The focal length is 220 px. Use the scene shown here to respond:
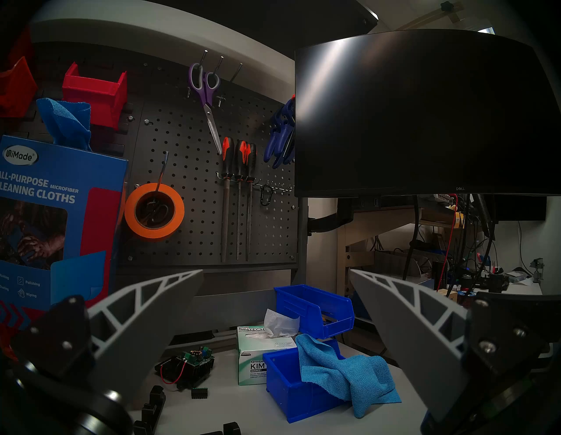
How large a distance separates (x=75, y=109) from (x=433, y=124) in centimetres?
57.0

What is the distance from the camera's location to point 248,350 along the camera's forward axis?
0.391 meters

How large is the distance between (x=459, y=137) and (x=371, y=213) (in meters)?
0.479

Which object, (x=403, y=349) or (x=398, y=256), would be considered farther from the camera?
(x=398, y=256)

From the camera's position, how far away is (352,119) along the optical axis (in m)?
0.403

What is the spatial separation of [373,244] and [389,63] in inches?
32.52

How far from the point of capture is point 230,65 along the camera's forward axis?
2.295 ft

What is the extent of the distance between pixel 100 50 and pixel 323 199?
0.848 meters

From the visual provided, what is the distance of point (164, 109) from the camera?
1.545 feet

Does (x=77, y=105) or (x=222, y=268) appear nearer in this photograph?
(x=77, y=105)

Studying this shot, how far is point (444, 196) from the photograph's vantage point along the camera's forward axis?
0.726 m

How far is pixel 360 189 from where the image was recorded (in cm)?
39.2

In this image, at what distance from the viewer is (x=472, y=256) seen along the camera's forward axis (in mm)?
1239

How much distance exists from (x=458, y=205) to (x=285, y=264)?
90.2 centimetres

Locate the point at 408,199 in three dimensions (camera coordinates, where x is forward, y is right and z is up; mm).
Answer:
(610, 396, 49)

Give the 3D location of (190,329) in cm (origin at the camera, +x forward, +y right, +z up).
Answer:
(44.3, -18.9, -25.1)

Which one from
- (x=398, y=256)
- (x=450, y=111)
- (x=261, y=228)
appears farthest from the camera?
(x=398, y=256)

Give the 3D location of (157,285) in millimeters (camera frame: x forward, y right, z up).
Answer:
(81, -48, -28)

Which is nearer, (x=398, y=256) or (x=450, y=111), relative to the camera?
(x=450, y=111)

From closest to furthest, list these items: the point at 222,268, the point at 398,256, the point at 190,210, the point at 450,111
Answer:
1. the point at 450,111
2. the point at 190,210
3. the point at 222,268
4. the point at 398,256

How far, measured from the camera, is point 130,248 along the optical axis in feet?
1.368

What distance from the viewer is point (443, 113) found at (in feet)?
1.082

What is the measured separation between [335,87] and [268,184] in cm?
29.6
